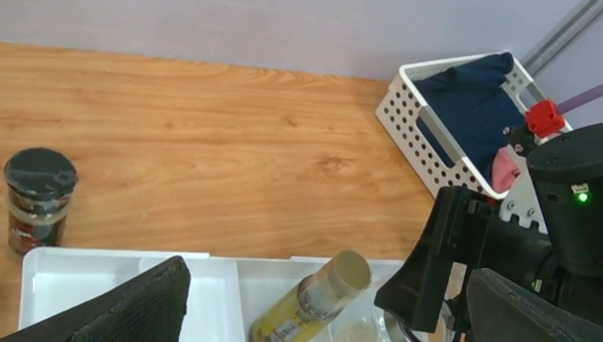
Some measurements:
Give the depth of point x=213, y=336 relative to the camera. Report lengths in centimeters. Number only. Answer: 41.3
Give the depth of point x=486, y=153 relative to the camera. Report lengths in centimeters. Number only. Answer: 64.8
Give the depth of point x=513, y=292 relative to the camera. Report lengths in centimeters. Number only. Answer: 11.4
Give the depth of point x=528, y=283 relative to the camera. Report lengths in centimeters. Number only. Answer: 28.0
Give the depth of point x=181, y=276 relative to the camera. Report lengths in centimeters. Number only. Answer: 14.2
